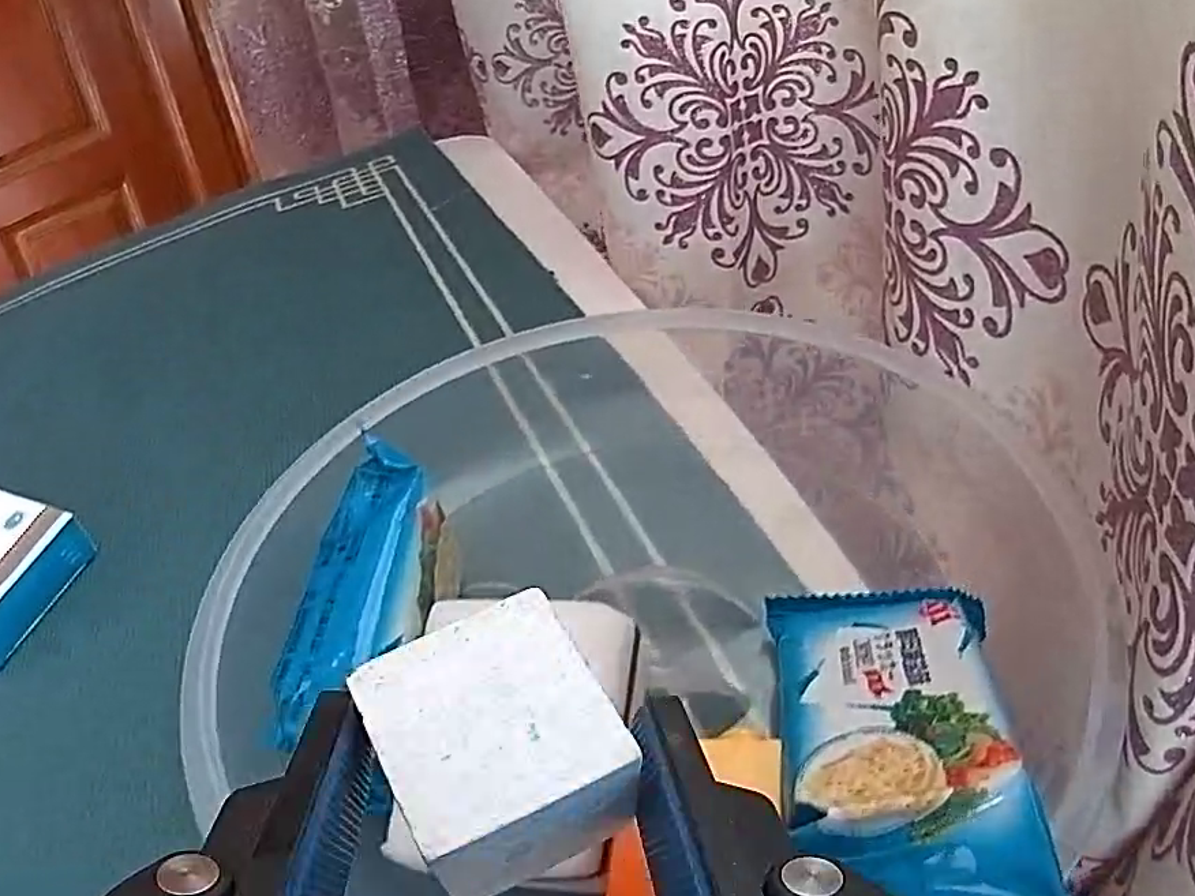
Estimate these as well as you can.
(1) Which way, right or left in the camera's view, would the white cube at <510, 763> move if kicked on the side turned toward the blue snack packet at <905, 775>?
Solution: left
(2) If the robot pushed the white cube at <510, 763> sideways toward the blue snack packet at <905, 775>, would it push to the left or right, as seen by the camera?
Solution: right
